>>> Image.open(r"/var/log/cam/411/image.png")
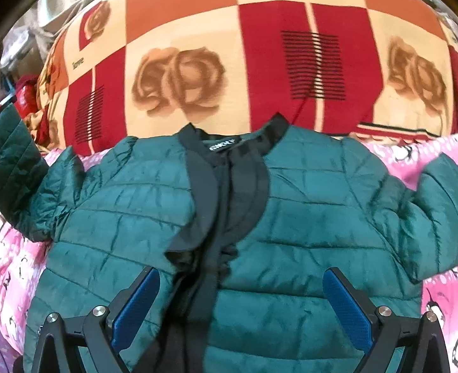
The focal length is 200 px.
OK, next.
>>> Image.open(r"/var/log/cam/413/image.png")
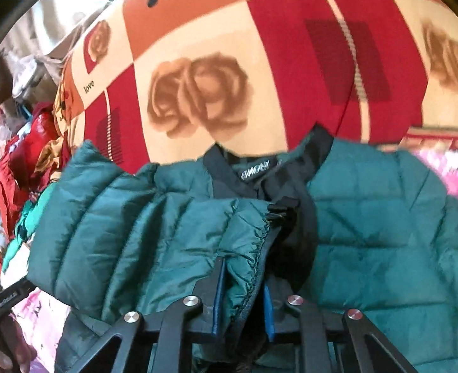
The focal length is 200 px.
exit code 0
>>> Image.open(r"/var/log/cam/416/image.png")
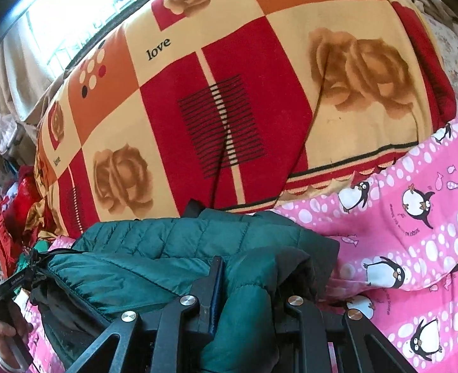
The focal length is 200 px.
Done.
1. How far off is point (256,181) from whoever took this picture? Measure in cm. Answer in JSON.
{"estimate_cm": 29.3}
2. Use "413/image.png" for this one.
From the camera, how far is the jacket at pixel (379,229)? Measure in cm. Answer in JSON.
{"estimate_cm": 13.2}
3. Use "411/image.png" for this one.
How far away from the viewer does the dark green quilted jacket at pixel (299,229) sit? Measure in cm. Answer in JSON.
{"estimate_cm": 17.8}
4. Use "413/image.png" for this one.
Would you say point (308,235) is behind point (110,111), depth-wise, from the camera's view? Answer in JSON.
{"estimate": false}
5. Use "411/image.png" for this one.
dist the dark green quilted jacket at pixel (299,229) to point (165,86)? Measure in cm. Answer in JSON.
{"estimate_cm": 34.7}
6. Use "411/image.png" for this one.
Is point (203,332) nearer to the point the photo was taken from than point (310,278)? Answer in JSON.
{"estimate": true}
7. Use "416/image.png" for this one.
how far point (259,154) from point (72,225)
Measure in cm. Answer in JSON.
{"estimate_cm": 62.5}
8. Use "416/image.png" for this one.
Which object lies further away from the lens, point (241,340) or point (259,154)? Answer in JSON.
{"estimate": "point (259,154)"}
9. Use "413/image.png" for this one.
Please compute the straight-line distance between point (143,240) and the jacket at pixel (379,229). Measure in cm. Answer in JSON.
{"estimate_cm": 20.3}
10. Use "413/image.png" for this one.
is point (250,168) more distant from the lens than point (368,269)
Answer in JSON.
{"estimate": true}
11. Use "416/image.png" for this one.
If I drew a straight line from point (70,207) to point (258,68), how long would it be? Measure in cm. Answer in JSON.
{"estimate_cm": 66.0}
